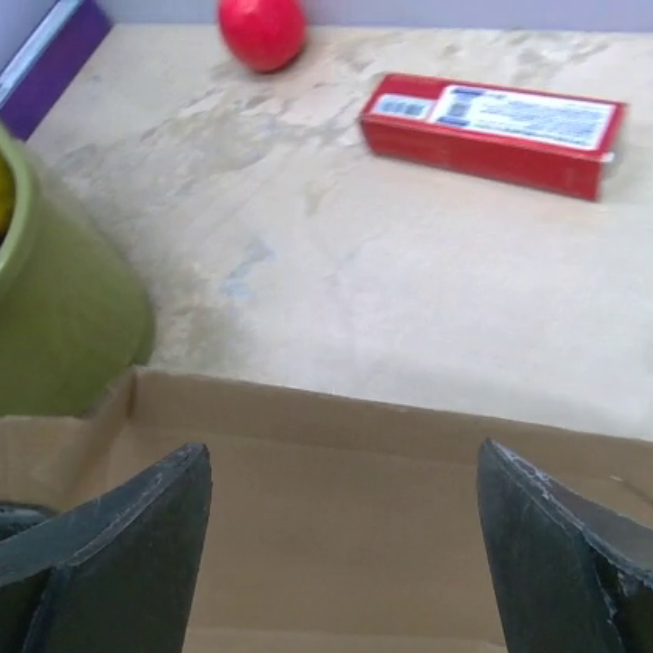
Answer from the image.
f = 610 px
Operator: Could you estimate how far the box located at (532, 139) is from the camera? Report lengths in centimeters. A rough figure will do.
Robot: Its depth is about 41 centimeters.
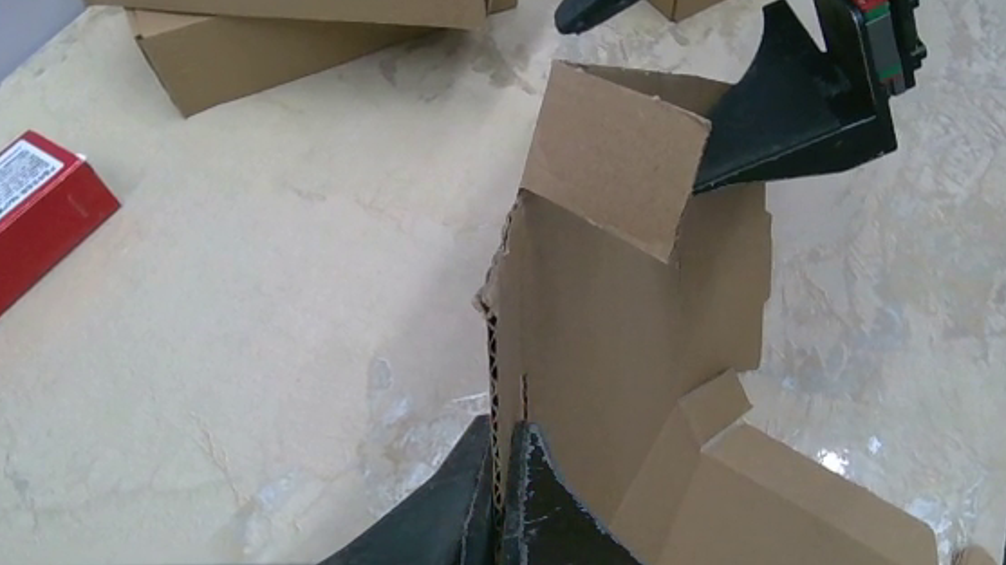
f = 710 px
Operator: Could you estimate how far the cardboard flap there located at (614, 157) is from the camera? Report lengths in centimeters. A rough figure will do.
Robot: Its depth is about 14 centimeters.
